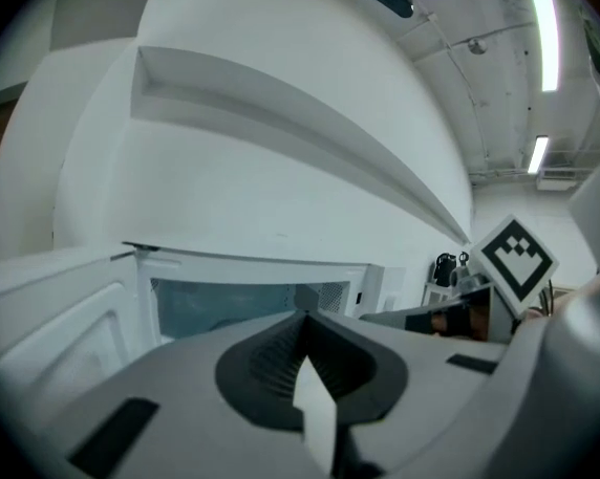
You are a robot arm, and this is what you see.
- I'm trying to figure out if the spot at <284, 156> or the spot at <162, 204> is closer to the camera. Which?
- The spot at <162, 204>
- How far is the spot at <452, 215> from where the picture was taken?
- 125.0cm
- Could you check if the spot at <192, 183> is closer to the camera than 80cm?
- Yes
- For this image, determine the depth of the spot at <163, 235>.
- 37.0cm
